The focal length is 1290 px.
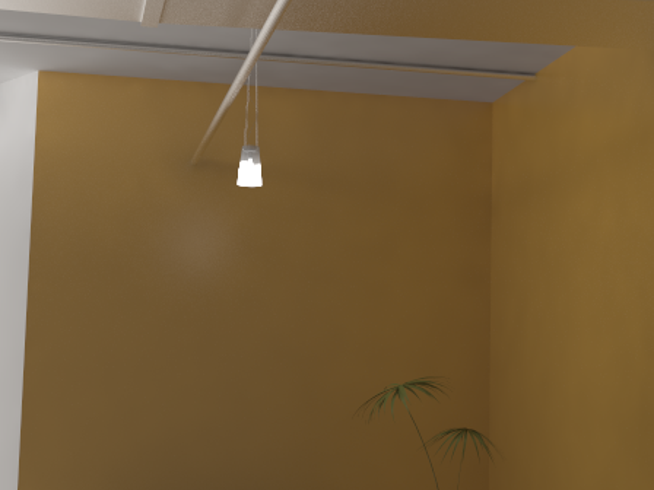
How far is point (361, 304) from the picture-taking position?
11328mm

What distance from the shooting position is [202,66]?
10.7 meters

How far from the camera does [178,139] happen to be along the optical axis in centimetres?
1117

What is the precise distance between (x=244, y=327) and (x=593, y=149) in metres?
3.43

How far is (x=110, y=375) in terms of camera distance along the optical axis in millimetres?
10833

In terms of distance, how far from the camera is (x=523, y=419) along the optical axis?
34.8ft

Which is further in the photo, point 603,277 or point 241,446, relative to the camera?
point 241,446

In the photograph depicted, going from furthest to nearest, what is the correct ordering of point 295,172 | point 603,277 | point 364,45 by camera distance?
point 295,172 > point 364,45 > point 603,277

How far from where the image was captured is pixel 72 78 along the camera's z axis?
1105 centimetres

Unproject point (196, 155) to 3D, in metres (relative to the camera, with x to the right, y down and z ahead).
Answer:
(-1.08, -0.74, 10.74)

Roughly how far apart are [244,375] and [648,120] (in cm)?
425

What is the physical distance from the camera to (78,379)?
10.8 metres

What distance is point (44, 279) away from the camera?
1081 centimetres

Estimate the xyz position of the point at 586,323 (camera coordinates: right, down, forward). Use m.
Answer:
(1.88, 0.57, 9.41)

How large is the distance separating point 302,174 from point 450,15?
12.8ft

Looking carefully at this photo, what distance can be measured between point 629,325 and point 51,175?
5.02 meters

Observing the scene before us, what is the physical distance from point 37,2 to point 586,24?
128 inches

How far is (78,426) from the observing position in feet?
35.2

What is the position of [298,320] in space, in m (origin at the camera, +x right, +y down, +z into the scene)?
(-0.25, 0.65, 11.21)

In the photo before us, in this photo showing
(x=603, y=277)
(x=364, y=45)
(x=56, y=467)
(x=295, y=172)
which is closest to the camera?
(x=603, y=277)

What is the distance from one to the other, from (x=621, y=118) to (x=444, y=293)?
3.00 meters

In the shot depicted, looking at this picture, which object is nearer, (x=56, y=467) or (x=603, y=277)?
(x=603, y=277)

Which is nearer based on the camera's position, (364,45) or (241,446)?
(364,45)
